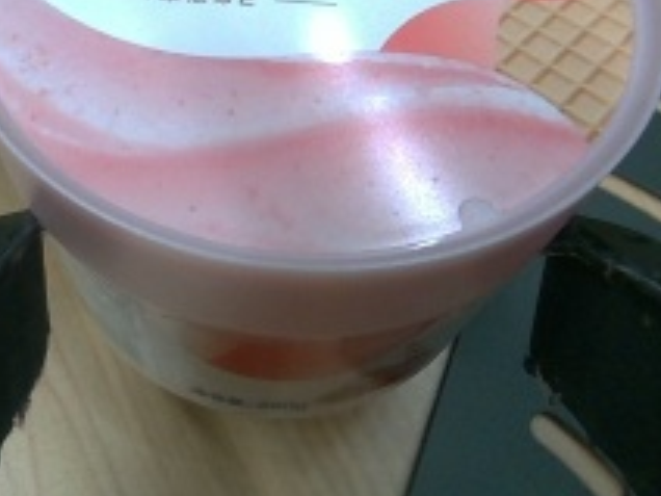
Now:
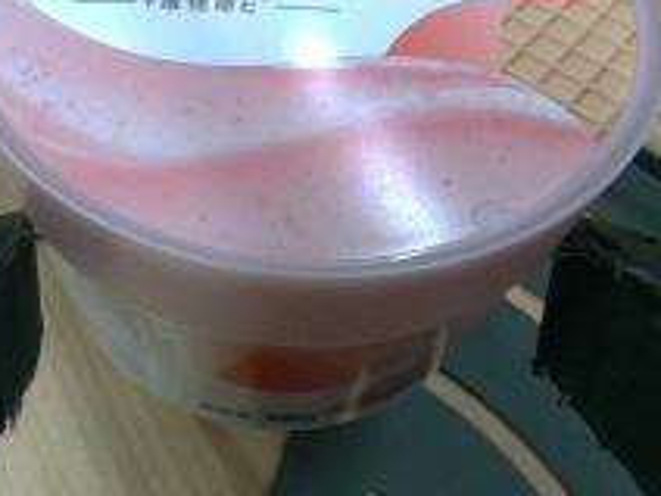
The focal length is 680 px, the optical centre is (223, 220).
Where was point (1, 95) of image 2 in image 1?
moved
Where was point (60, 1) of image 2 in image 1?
moved
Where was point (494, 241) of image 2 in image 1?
moved
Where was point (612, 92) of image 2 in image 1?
moved
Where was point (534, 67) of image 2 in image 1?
moved
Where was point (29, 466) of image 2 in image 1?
hidden
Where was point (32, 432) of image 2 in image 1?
hidden
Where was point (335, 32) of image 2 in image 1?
moved
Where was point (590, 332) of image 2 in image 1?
on the gripper
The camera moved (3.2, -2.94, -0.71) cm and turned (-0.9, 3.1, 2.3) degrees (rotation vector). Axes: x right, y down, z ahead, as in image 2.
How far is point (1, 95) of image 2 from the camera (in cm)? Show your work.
Same point in image 1: it moved, so can't triangulate
Estimated depth ~ 7.2 cm
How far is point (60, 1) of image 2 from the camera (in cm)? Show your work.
Same point in image 1: it moved, so can't triangulate
Estimated depth ~ 7.8 cm
